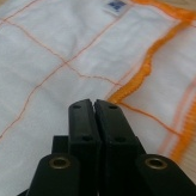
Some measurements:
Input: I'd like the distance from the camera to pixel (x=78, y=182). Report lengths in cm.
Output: Around 6.1 cm.
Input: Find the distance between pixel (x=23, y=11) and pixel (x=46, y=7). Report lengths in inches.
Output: Roughly 0.7 in.
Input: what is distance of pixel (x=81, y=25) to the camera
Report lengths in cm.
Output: The camera is 19.3 cm from pixel (x=81, y=25).
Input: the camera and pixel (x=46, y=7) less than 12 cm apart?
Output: no
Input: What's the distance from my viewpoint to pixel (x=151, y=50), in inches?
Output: I'd estimate 7.1 in.
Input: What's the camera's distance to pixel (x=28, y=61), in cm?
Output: Depth: 17.0 cm.
